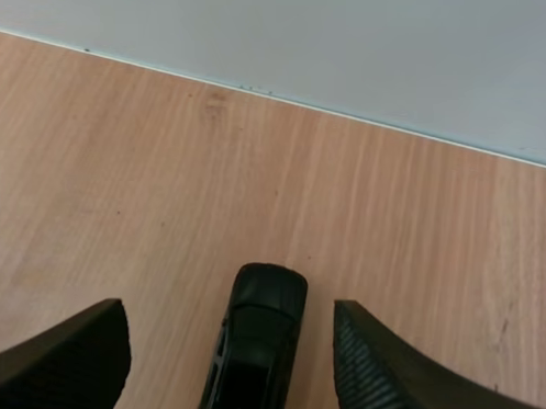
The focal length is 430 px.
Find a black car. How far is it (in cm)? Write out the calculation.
Location: (243, 404)
Edges: (213, 357), (290, 372)
Apparent span = sqrt((290 - 213)^2 + (372 - 357)^2) = 78 px
True span: about 2.6 cm
Depth = focal length * true span / apparent span = 430 * 2.6 / 78 = 14.3 cm
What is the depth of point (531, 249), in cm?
17.2
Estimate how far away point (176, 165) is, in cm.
18.9
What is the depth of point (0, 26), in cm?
21.5
